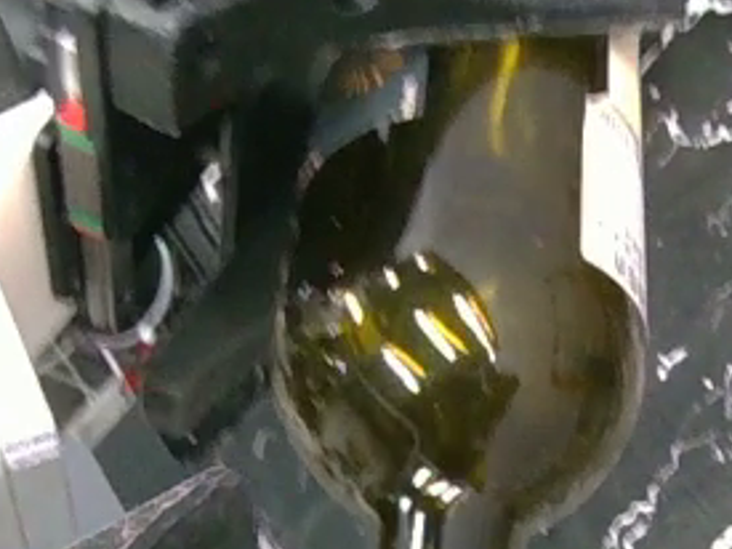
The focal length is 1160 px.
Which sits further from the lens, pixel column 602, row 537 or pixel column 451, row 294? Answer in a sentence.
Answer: Of pixel column 451, row 294 and pixel column 602, row 537, the one farther from the camera is pixel column 602, row 537.
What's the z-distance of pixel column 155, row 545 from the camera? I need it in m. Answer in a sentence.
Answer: Pixel column 155, row 545 is at a depth of 0.116 metres.
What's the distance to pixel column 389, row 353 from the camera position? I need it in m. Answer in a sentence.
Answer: Measured from the camera, pixel column 389, row 353 is 0.201 metres away.
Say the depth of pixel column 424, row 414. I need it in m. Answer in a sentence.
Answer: Pixel column 424, row 414 has a depth from the camera of 0.197 metres.
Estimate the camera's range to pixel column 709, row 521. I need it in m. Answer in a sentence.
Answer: From where the picture was taken, pixel column 709, row 521 is about 0.454 metres away.
